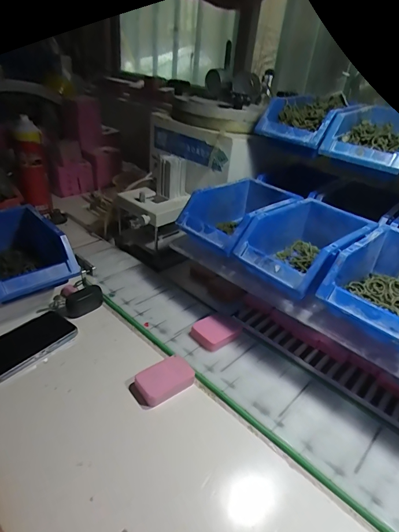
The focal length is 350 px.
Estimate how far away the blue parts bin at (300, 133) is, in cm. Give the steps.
Edge pixels: (254, 132), (348, 105)
Real size ~ 17.4 cm
Size in pixels = sqrt((348 - 254)**2 + (132 - 105)**2) = 98 px
Depth = focal length * real size / size in pixels = 350 * 17.4 / 98 = 62.1 cm
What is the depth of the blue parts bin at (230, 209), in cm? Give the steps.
Edge pixels: (176, 223), (302, 198)
Real size ~ 21.4 cm
Size in pixels = sqrt((302 - 176)**2 + (223 - 198)**2) = 128 px
Depth = focal length * real size / size in pixels = 350 * 21.4 / 128 = 58.5 cm
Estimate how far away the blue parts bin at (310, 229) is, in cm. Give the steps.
Edge pixels: (233, 253), (377, 224)
Real size ~ 21.6 cm
Size in pixels = sqrt((377 - 233)**2 + (253 - 224)**2) = 147 px
Depth = focal length * real size / size in pixels = 350 * 21.6 / 147 = 51.4 cm
